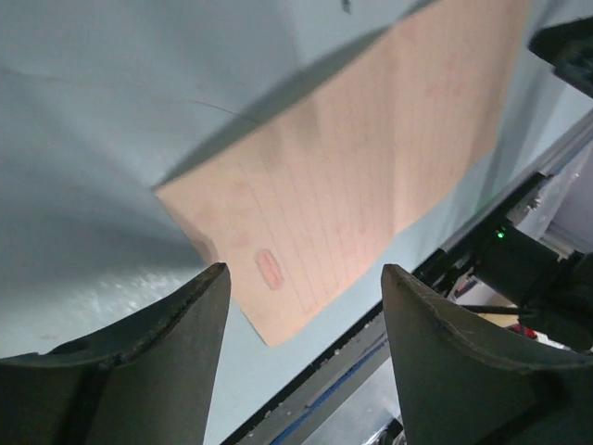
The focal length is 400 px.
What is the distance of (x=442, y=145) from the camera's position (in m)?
0.23

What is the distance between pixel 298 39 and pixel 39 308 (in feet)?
0.36

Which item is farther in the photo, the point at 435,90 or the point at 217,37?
the point at 435,90

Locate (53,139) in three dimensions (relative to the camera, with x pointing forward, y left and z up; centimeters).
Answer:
(9.2, 5.5, 1.9)

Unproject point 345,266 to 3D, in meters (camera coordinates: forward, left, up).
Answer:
(0.230, -0.028, -0.025)

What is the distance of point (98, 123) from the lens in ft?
0.32

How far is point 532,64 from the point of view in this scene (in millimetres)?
249

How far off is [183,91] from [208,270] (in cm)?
6.0

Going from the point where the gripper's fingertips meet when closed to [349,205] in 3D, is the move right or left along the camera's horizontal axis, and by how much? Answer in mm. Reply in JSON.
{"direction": "right", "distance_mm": 23}

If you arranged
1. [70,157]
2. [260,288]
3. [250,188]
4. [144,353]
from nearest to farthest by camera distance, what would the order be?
[144,353] < [70,157] < [250,188] < [260,288]

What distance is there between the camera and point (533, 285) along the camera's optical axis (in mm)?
349

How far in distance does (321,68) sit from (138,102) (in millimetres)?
62

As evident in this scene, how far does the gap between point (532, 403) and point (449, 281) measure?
0.33 metres

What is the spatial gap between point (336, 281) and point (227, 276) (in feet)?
0.34

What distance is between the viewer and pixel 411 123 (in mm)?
192

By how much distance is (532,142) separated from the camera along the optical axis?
0.34 meters

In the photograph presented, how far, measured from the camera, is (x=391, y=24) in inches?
5.64

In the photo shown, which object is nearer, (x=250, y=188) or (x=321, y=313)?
(x=250, y=188)

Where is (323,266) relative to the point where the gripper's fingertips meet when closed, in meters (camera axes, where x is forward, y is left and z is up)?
(0.063, -0.011, -0.004)

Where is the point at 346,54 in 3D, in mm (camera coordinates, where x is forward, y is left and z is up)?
(138, -18, 58)

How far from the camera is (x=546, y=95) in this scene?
30.3 centimetres

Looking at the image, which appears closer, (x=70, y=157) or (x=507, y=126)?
(x=70, y=157)

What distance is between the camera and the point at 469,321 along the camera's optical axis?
0.09m

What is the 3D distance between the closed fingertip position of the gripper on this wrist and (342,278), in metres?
0.09

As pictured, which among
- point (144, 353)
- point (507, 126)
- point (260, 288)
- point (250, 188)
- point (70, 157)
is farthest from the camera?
point (507, 126)

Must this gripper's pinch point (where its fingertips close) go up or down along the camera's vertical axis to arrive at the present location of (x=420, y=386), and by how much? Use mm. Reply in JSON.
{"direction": "down", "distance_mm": 21}

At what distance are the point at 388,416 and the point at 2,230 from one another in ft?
2.24
